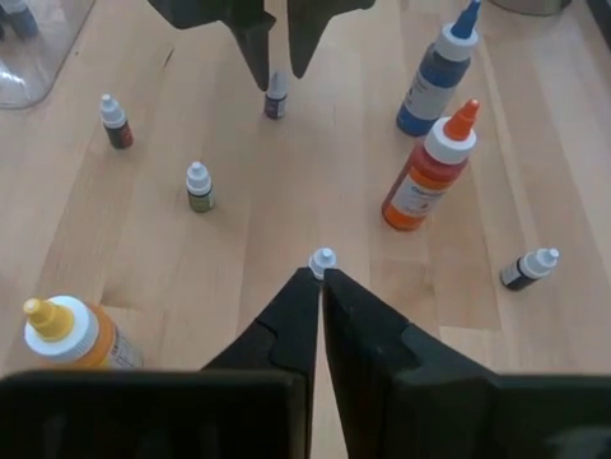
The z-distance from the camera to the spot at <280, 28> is 43.8 centimeters.
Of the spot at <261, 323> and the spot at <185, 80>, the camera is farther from the spot at <185, 80>.
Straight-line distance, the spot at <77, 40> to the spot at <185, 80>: 12.2 centimeters.
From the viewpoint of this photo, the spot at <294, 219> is 32.4 centimeters away.
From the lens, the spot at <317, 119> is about 38.1 centimeters away.
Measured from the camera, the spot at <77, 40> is 39.2 centimeters away.
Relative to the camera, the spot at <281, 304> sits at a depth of 8.6 centimeters.
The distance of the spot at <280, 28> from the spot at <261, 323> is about 42.9 centimeters.
